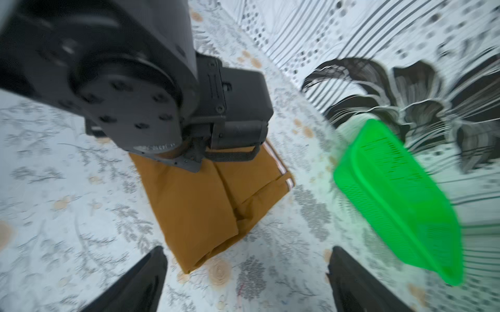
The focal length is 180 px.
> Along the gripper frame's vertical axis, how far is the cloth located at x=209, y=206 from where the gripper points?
Down 93 millimetres
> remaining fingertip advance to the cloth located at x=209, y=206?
141 millimetres
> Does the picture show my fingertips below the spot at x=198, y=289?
No
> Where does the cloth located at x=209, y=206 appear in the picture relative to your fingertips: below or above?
Above
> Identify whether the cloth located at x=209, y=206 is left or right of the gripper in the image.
Left
